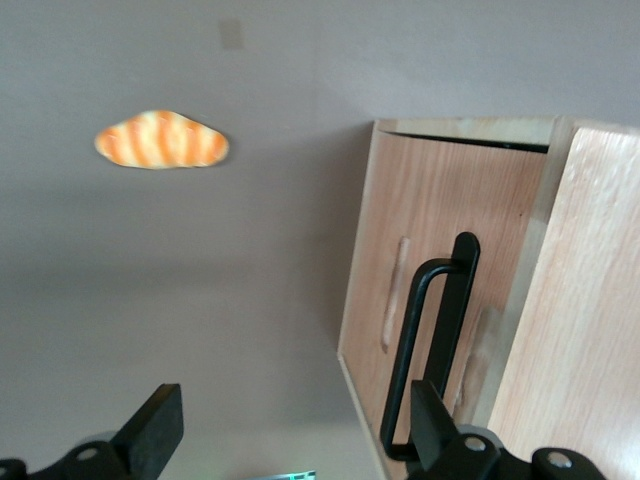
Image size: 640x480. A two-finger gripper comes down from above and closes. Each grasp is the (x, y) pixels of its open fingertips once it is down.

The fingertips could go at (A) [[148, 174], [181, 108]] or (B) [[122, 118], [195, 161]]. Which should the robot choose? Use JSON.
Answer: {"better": "A", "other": "finger_hits_object"}

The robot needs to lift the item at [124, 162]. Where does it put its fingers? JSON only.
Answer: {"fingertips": [[161, 102], [170, 176]]}

